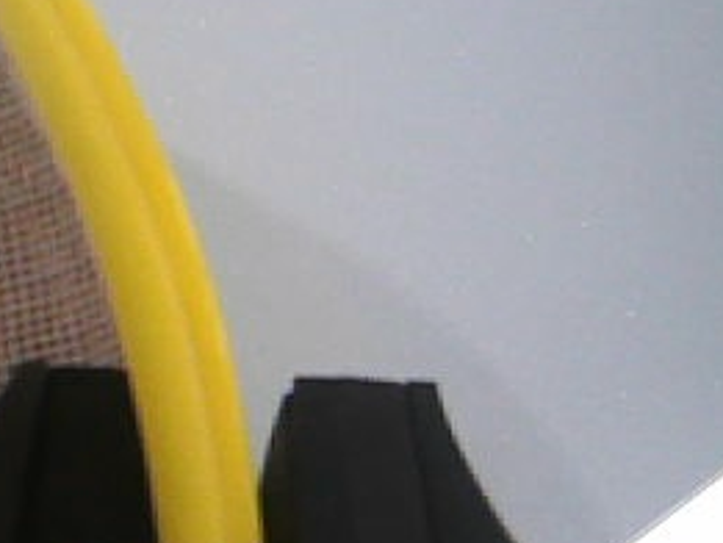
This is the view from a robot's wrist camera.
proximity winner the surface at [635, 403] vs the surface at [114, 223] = surface at [114, 223]
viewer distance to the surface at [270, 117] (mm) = 238
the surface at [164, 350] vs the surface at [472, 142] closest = surface at [164, 350]
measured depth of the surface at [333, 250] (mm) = 237
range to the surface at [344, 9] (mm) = 243
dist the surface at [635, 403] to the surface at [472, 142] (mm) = 52
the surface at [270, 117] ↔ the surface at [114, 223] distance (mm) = 144
